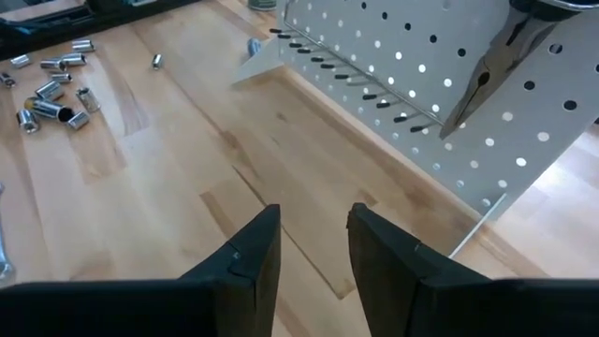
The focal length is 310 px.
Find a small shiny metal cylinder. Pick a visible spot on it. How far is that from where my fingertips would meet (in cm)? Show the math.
Where the fingertips would meet: at (327, 218), depth ≈ 10.9 cm
Small shiny metal cylinder: at (51, 92), depth ≈ 39.0 cm
Ahead = object depth - fingertip depth = 39.0 - 10.9 = 28.1 cm
Right of the fingertips ≈ -32.9 cm
Down from the fingertips ≈ -11.5 cm
Distance = √(ahead² + right² + down²) = √(28.1² + (-32.9)² + (-11.5)²) = 44.8 cm
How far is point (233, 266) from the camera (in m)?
0.063
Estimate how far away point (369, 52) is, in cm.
29.2
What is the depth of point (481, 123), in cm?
23.4
